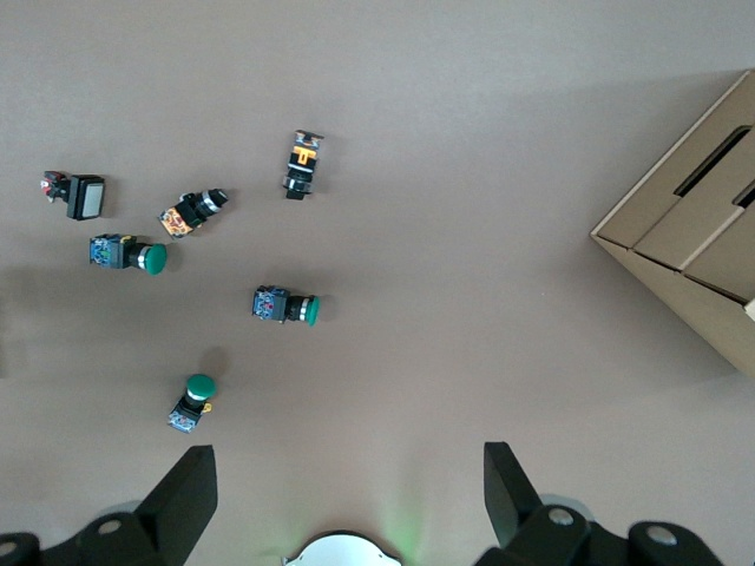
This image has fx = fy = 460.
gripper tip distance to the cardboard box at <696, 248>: 38.8 centimeters
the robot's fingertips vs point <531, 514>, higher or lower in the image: higher
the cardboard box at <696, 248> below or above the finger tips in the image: above
